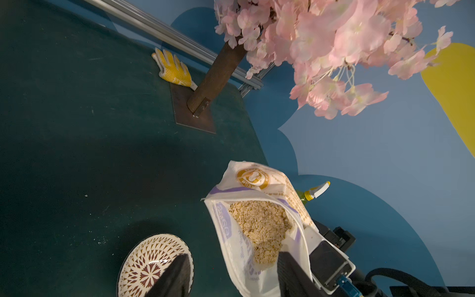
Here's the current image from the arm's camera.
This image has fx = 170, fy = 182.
To get the cream lattice bowl at <151, 257> centred in the shot as soon as possible, should the camera turn left or right? Answer in JSON.
Answer: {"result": "left"}
If this photo were rotated 180 degrees, would the cream lattice bowl at <151, 257> end up right of centre? Answer in JSON.
Answer: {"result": "yes"}
